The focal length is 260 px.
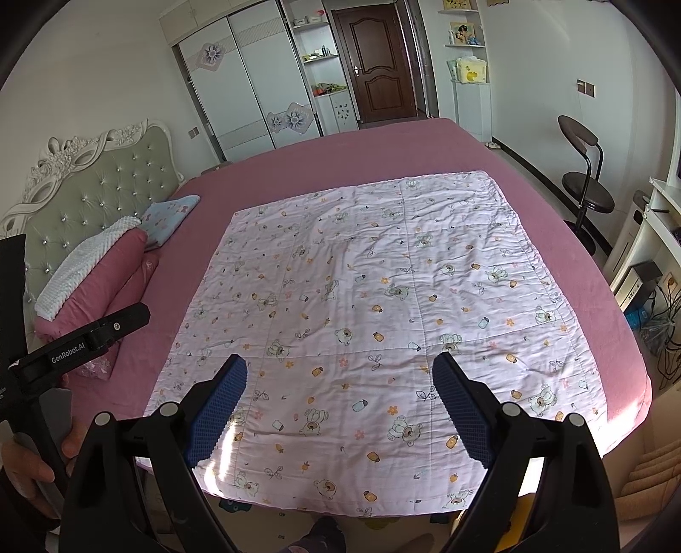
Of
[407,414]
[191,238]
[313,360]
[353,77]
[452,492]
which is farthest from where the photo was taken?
[353,77]

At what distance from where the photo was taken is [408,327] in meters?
0.521

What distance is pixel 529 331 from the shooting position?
420mm

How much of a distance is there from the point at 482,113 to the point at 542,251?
260.9 centimetres

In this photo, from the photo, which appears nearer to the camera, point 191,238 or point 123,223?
point 123,223

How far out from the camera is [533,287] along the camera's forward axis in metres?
0.476

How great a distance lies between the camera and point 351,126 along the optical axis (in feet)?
8.624

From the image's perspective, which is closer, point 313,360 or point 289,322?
point 313,360

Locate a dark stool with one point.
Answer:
[585, 187]

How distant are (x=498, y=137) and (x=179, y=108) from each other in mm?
3368

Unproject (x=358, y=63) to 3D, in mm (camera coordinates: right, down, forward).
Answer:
(284, -3307, 2821)

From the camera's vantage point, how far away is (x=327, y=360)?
52.1cm

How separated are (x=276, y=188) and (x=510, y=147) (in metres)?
2.412

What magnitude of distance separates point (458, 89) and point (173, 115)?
2.991 m

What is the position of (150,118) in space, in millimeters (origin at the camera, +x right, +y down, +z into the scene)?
(-1589, -1412, 1420)

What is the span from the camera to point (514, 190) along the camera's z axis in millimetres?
755

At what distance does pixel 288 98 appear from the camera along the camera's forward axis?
2.133 meters

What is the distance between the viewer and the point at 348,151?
1.278 meters
